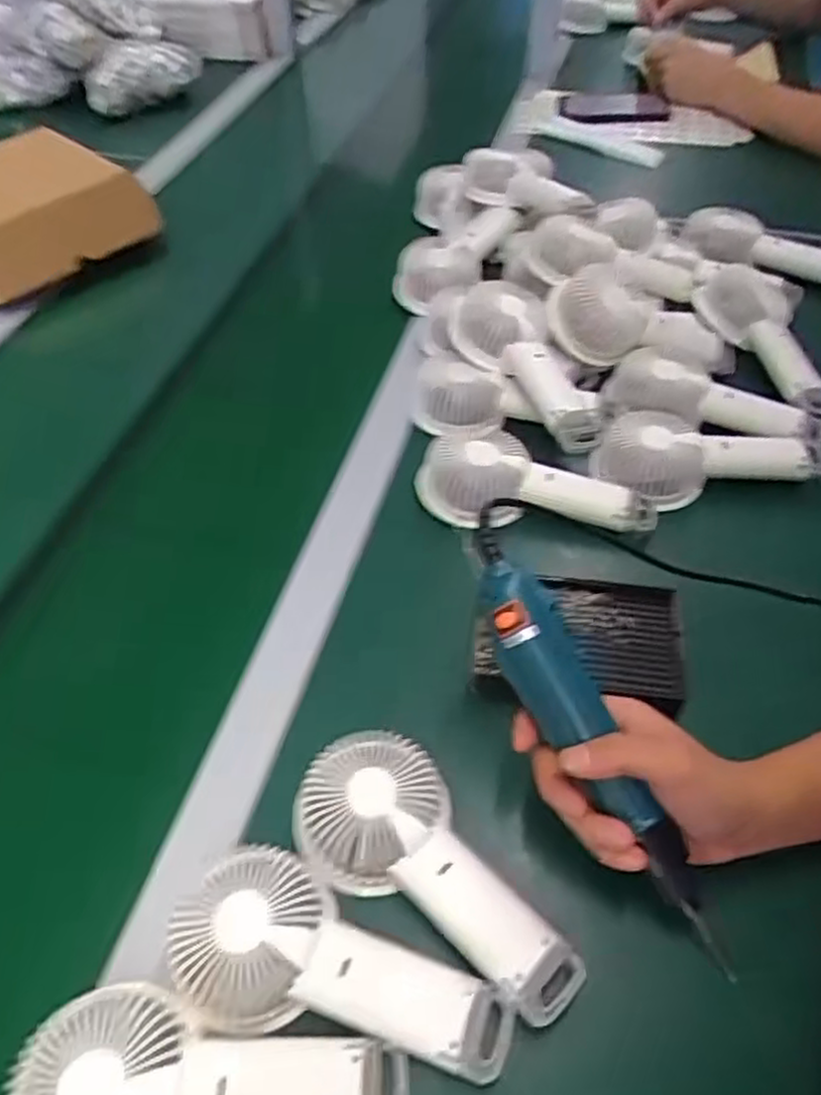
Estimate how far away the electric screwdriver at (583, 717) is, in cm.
41.3
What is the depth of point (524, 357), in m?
0.64
